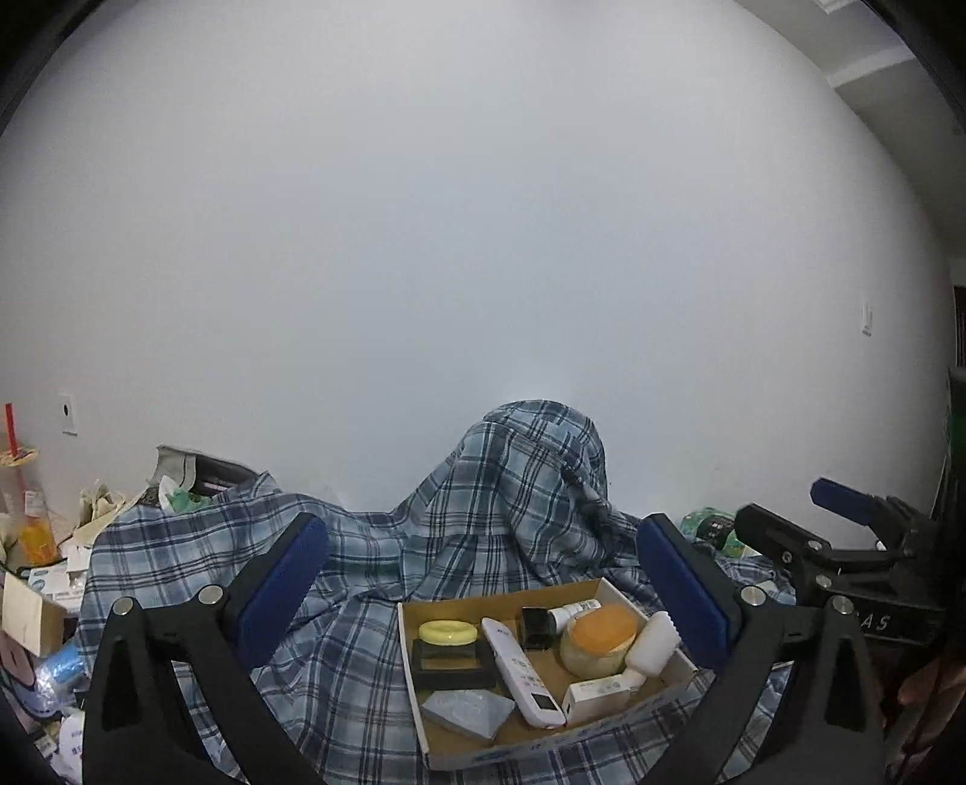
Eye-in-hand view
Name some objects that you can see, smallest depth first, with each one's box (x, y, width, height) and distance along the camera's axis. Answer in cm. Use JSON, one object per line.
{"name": "small white box", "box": [561, 676, 72, 49], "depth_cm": 20.9}
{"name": "white remote control", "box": [481, 618, 85, 110], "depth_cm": 22.1}
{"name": "white plastic bottle", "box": [619, 611, 61, 80], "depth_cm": 24.9}
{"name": "round jar with orange lid", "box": [560, 605, 79, 74], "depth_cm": 26.7}
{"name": "yellow oval object", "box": [418, 620, 60, 26], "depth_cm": 30.3}
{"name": "white plastic bottle", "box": [548, 599, 53, 36], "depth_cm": 33.7}
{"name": "blue plaid cloth", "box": [77, 401, 710, 384], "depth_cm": 38.7}

